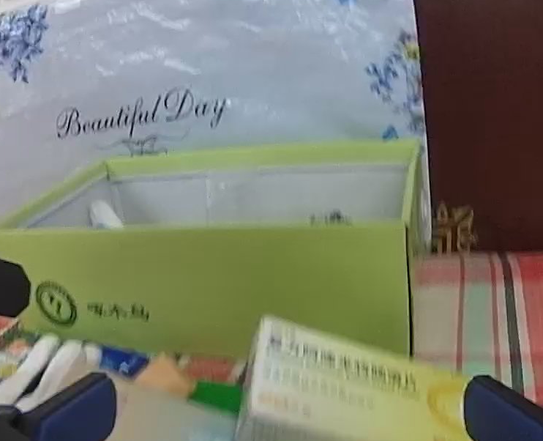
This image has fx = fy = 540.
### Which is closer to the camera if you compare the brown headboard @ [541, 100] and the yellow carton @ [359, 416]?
yellow carton

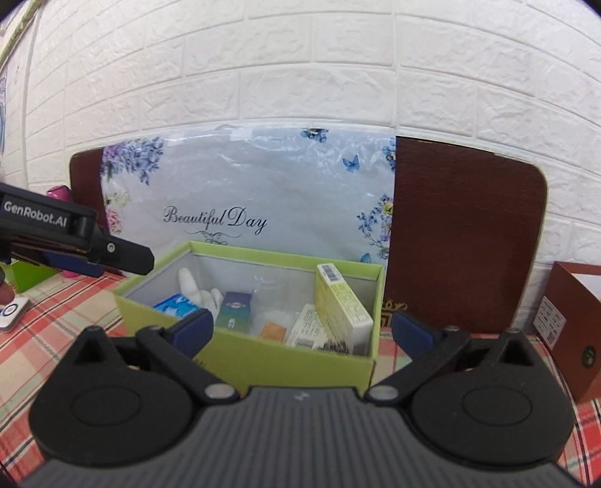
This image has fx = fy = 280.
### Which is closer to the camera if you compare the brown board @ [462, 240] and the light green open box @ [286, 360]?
light green open box

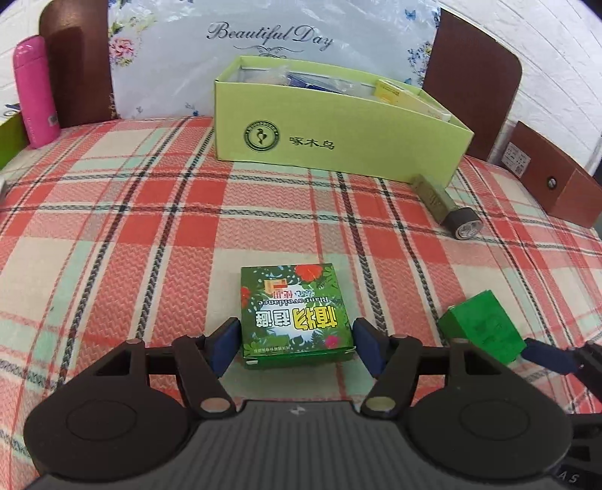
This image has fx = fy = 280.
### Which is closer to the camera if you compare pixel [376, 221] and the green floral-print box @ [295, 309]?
green floral-print box @ [295, 309]

